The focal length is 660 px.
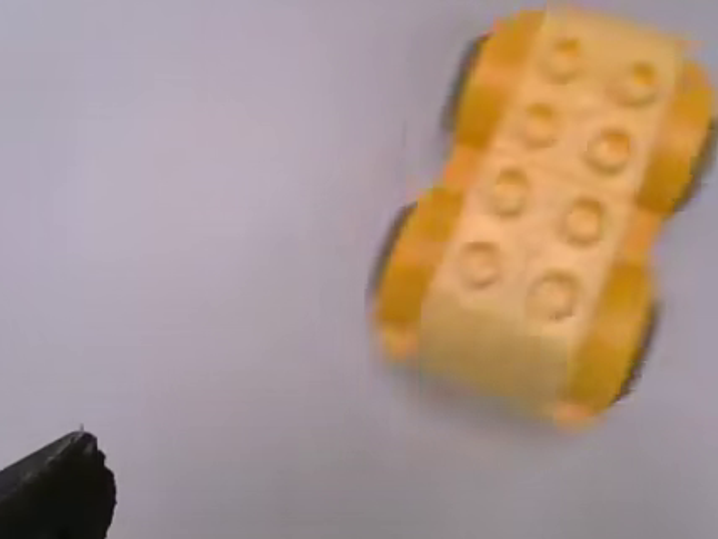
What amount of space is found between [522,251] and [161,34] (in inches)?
5.10

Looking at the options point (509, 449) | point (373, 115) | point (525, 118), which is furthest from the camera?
point (373, 115)

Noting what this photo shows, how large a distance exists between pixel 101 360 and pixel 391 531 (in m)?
0.085

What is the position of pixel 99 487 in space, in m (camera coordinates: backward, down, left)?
(-0.099, 0.031, 0.037)

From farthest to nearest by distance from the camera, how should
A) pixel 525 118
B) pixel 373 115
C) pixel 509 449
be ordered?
pixel 373 115, pixel 509 449, pixel 525 118

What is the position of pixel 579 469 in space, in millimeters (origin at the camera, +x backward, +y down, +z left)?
(-154, 48, -53)

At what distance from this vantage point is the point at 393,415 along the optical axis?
0.535 feet

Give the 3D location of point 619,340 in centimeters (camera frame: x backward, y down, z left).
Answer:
(-12.5, 1.4, -5.1)

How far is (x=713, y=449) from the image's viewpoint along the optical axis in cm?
15.1

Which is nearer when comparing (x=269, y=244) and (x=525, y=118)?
(x=525, y=118)

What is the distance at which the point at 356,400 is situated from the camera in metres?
0.165

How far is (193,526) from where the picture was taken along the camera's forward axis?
165mm

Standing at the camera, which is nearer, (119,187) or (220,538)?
(220,538)

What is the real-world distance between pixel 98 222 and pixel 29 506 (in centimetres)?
11.5

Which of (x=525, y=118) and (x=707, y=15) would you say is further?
(x=707, y=15)

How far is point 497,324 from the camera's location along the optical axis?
0.411ft

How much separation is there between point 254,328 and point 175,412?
0.028 m

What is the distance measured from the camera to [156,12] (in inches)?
7.69

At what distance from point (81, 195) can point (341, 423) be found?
95mm

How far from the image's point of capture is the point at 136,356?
17.5 cm

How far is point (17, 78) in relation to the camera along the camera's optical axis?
0.197 m

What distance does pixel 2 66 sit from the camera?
19.8cm

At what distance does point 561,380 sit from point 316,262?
7.3cm
